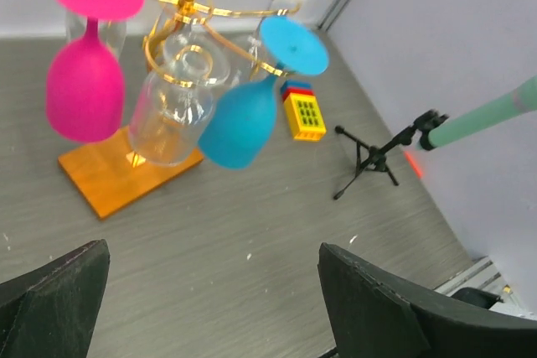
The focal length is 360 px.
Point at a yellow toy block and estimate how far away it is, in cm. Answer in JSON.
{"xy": [306, 121], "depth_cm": 76.2}
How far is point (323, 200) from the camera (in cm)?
72.6
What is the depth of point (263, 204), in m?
0.672
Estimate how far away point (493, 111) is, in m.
0.496
